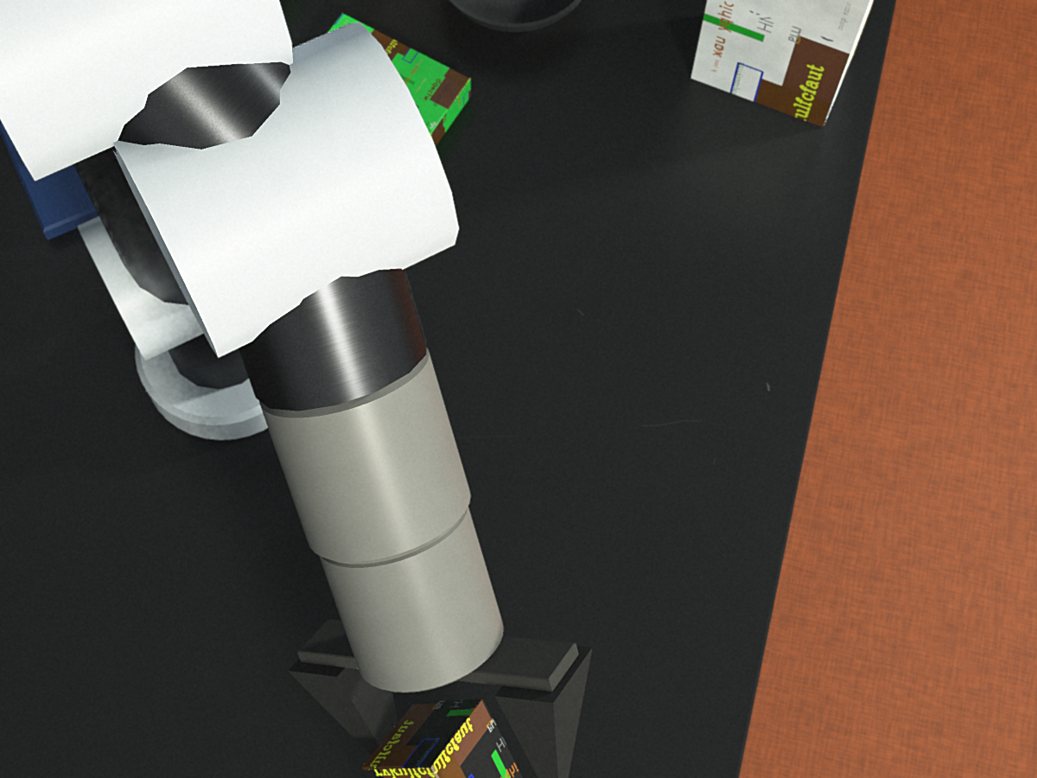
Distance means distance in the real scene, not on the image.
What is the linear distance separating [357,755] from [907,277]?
1204 mm

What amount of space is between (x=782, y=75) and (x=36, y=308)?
54.0cm

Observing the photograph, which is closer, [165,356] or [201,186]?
[201,186]

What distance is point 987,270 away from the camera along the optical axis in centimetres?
191.6

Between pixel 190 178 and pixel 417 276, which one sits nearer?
pixel 190 178

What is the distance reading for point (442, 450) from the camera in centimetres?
55.4

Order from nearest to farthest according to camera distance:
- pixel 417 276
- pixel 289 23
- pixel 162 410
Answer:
pixel 162 410
pixel 417 276
pixel 289 23

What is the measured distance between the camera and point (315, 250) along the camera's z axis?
49.6cm

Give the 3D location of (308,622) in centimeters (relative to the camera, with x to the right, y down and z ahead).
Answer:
(-13.2, 14.7, 95.5)

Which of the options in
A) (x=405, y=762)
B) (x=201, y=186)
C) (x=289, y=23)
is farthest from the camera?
(x=289, y=23)

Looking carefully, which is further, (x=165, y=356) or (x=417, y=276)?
(x=417, y=276)

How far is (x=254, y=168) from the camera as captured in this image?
1.587 ft

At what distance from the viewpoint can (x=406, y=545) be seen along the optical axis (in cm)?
55.0

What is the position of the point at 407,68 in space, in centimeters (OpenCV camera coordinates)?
(-7.9, -22.8, 108.2)

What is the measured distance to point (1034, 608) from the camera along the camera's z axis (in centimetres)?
175.2

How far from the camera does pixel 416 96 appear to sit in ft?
3.523

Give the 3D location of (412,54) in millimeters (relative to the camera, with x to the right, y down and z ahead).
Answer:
(-76, -239, 1087)

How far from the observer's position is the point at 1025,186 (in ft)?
6.439

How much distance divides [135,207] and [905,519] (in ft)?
4.371

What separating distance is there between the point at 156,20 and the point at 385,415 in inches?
6.07

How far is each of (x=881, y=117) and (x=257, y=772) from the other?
1385 mm

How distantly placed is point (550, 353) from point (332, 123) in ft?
1.795

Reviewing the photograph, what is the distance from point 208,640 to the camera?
0.950 m
